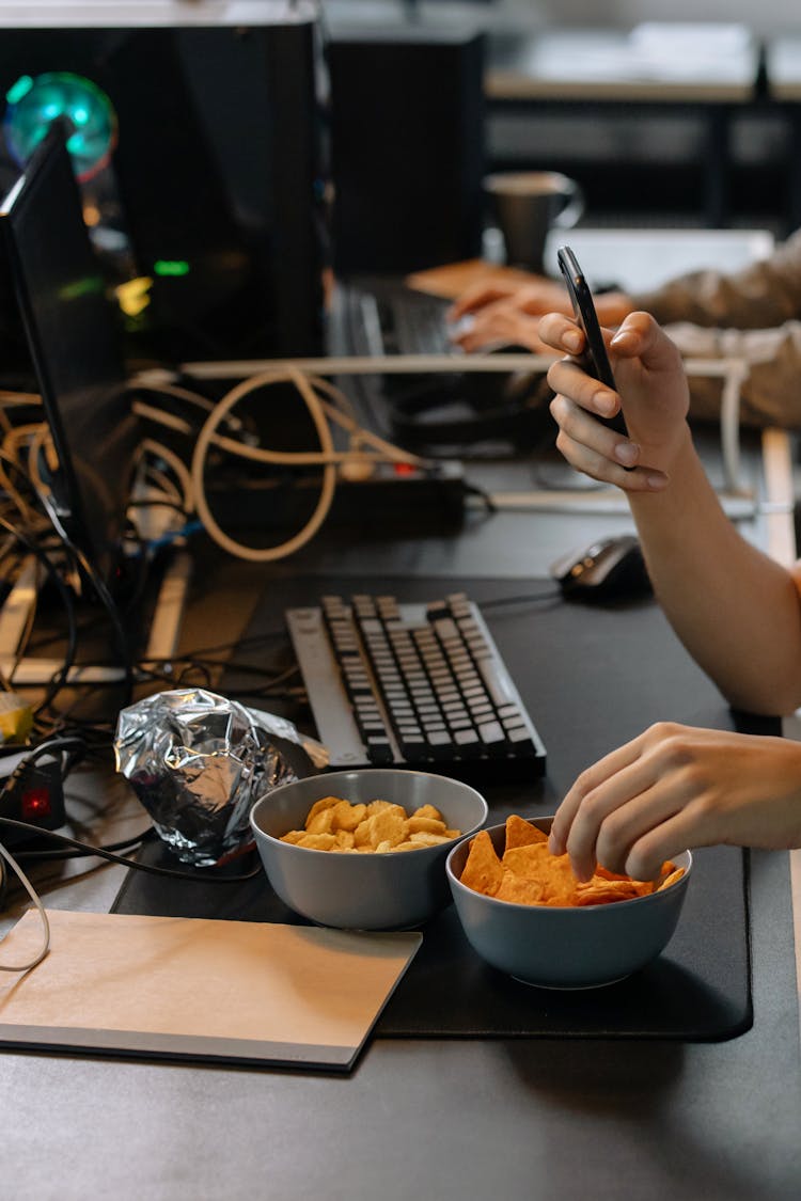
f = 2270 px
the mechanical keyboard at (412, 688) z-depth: 1.76 meters.
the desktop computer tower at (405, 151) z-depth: 3.21 meters.
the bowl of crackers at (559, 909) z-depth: 1.33 meters.
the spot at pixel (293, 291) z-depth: 2.42 meters.
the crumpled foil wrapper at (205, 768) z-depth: 1.50 meters.
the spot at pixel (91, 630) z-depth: 1.96 meters.
